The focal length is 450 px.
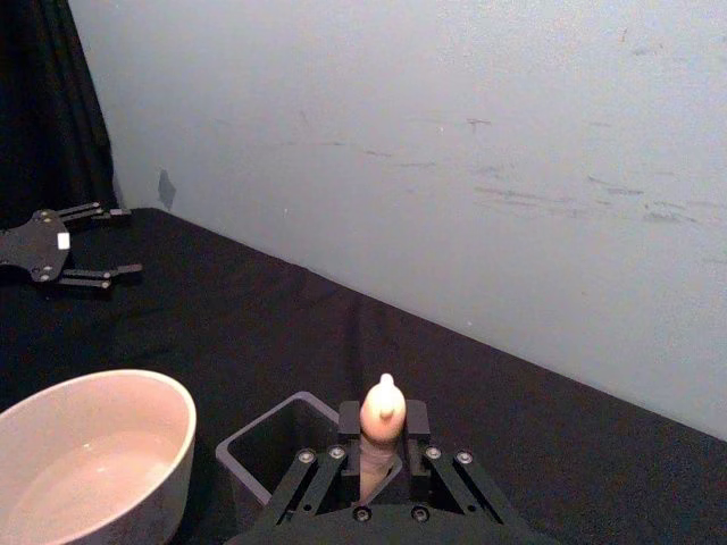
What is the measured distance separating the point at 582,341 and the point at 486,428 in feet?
0.42

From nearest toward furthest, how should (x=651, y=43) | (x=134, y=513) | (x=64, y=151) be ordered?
(x=134, y=513) → (x=651, y=43) → (x=64, y=151)

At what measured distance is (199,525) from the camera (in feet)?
0.94

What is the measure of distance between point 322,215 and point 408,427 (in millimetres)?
448

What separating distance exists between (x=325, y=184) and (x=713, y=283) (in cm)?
39.2

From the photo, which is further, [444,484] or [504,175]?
[504,175]

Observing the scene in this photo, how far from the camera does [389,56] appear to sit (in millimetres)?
430

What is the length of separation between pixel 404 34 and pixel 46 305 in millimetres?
509

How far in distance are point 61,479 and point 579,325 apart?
0.42m

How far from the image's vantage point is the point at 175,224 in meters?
0.79

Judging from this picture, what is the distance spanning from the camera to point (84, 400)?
308mm

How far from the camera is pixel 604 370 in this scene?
0.40 metres

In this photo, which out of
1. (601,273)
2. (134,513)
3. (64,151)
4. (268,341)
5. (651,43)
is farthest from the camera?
(64,151)

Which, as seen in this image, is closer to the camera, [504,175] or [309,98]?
[504,175]

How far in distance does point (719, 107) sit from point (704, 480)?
0.843 feet

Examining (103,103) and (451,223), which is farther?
(103,103)

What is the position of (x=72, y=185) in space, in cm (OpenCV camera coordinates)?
(-57.9, -17.5, 88.9)

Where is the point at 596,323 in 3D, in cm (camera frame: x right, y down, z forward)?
(20.7, 4.4, 39.0)

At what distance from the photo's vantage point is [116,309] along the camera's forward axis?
1.741ft

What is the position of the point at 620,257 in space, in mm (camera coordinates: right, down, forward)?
(210, -13, 359)

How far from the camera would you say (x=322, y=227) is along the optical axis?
0.58 meters

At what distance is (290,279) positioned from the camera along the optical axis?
1.927 ft

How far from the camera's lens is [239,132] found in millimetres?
620
